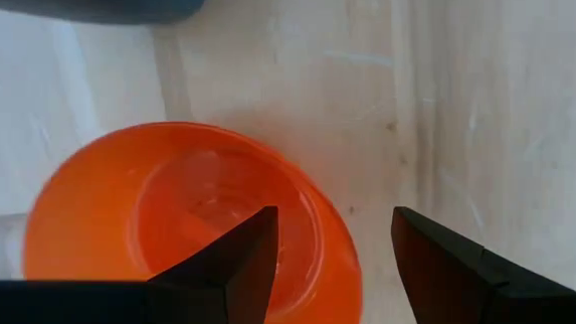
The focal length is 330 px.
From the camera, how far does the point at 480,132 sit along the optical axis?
0.434 ft

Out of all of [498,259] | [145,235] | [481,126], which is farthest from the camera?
[145,235]

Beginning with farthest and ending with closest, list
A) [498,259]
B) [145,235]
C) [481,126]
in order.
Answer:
[145,235]
[481,126]
[498,259]

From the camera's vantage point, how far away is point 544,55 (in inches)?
4.88

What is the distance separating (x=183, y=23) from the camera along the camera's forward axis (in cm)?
13.5

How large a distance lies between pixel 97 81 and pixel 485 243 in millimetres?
185

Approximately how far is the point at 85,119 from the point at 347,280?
134 millimetres

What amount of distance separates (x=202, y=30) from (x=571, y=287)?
20.0 centimetres

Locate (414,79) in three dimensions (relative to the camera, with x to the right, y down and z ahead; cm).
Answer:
(5.2, -3.3, 13.1)

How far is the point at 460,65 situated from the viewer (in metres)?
0.128

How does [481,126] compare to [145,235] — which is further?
[145,235]

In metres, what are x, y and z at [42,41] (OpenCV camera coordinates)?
(-0.103, -0.051, 0.142)

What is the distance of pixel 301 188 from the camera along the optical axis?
0.140m

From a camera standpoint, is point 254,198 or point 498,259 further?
point 254,198

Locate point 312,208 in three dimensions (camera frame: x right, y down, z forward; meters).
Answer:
(0.011, 0.021, 0.143)

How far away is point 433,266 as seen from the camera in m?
0.074

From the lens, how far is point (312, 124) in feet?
0.454

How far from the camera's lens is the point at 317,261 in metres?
0.148

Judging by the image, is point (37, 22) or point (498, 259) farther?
point (37, 22)

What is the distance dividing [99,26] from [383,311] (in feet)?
0.588

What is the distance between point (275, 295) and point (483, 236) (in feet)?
0.325

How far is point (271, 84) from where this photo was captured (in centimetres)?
13.6

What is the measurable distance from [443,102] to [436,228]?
69 millimetres
